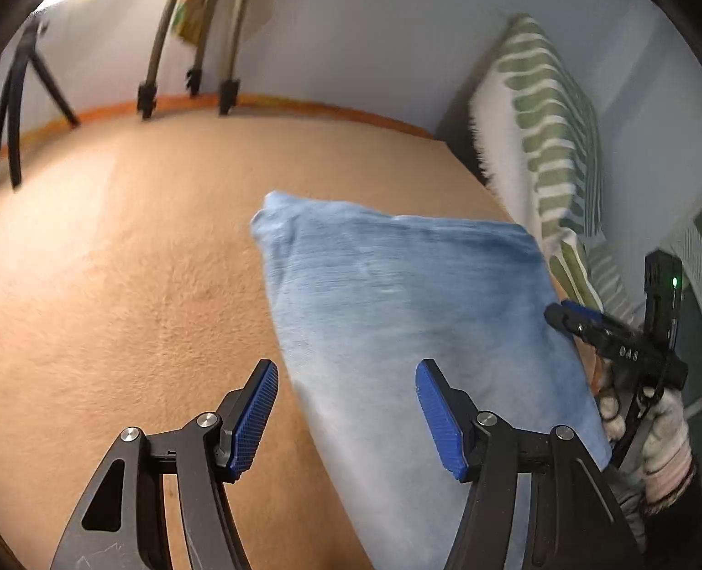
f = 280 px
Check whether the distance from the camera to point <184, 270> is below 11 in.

Yes.

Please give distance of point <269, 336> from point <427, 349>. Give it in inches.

3.5 in.

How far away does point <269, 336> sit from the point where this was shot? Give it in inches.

5.7 in.

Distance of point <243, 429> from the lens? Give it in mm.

69 mm.

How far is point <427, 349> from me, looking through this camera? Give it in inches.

6.2 in.

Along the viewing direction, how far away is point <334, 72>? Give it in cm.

35.6 cm.

